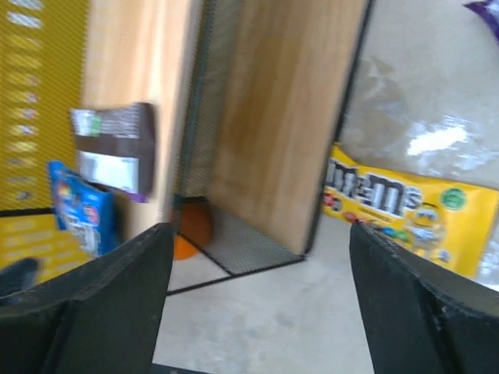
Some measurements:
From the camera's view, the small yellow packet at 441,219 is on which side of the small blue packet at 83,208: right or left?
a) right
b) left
a
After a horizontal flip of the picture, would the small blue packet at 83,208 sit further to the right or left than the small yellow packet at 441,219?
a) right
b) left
a
